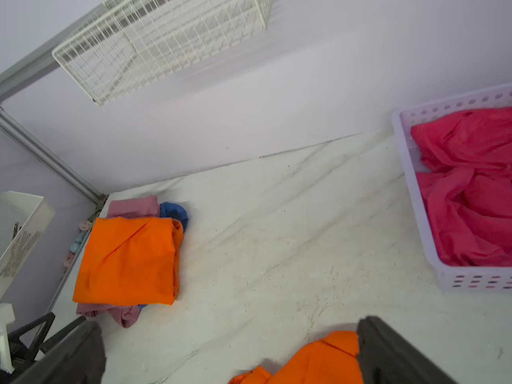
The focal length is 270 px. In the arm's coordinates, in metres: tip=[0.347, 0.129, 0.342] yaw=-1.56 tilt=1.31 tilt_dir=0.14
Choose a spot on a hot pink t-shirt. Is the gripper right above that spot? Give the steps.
Hot pink t-shirt: pixel (511, 195)
Spot straight below the gripper: below the picture
Error right in the picture ~ 0.247 m
Error up in the picture ~ 0.194 m
Picture right, in the arm's axes = (cos(yaw), sin(yaw)) = (cos(-1.56), sin(-1.56)) = (0.011, -1.000)
Picture up, in the arm's axes = (-sin(yaw), cos(yaw)) = (1.000, 0.011)
Move = error right * picture right + error up * picture up = 0.247 * (0.011, -1.000) + 0.194 * (1.000, 0.011) = (0.197, -0.245) m
New position = tip + move = (0.347, 0.129) + (0.197, -0.245) = (0.544, -0.116) m
Length of the move = sqrt(0.197**2 + (-0.245)**2) = 0.314 m
Lined up (within 0.02 m)? 0.314 >= 0.02, so no
